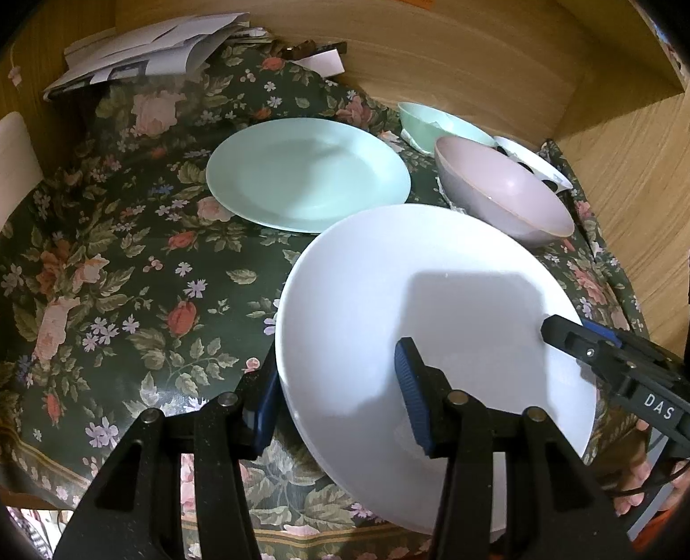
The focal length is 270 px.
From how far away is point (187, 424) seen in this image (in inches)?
2.61

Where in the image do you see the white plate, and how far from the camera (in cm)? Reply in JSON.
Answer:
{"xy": [432, 302], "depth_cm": 15.7}

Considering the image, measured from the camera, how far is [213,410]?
68 mm

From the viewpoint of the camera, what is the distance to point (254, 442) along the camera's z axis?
64 millimetres

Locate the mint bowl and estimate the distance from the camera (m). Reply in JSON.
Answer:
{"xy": [428, 124], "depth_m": 0.267}

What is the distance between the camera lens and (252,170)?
0.229 m

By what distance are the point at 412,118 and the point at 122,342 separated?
1.153 feet

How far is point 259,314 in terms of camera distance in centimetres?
14.6

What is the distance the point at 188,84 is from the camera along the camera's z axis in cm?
17.9

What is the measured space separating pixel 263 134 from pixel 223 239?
0.148 meters

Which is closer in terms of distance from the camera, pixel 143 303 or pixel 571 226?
pixel 143 303

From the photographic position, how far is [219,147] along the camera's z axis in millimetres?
219

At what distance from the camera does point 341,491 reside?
0.103 m

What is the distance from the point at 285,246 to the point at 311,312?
7.1cm

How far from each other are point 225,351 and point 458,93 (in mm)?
459

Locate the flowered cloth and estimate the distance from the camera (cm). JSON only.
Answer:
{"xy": [121, 266], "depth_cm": 14.4}

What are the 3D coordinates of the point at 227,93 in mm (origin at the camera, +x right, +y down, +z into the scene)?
(-116, -184, 204)

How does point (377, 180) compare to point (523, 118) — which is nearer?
point (377, 180)

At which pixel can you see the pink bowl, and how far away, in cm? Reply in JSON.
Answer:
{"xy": [508, 195], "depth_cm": 26.3}

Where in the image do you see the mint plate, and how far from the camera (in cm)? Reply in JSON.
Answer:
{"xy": [308, 173], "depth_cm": 23.8}

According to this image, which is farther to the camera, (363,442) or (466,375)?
(466,375)

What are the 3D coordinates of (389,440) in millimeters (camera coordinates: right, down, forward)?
(18, 66, 98)
